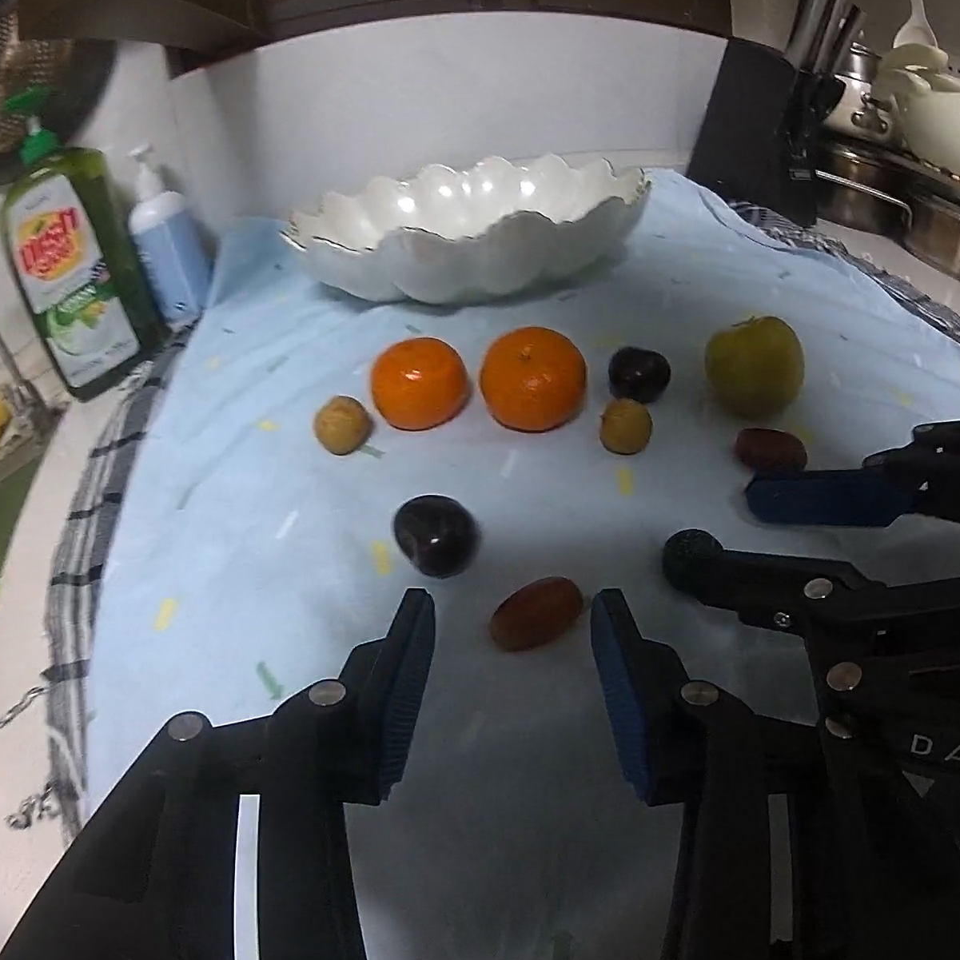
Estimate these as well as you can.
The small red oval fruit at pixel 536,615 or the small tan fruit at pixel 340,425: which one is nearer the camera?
Pretty sure it's the small red oval fruit.

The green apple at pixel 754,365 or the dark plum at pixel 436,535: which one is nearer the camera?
Pretty sure it's the dark plum.

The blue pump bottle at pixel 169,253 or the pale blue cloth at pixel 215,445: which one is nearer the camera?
Pretty sure it's the pale blue cloth.

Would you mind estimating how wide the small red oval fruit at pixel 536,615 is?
About 1.9 centimeters across.

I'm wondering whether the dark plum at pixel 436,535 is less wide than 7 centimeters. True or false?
true

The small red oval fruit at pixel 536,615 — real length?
It's about 3.1 centimeters long.

